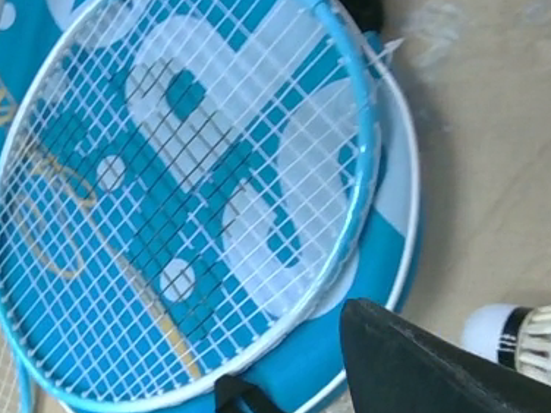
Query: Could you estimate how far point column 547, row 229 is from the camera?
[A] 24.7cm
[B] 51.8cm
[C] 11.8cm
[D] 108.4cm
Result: [A] 24.7cm
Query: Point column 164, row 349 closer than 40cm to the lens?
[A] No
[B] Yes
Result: [B] Yes
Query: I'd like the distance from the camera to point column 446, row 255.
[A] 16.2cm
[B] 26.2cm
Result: [B] 26.2cm
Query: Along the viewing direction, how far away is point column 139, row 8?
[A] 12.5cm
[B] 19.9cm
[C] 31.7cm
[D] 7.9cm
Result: [C] 31.7cm
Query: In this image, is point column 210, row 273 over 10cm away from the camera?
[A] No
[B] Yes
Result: [B] Yes
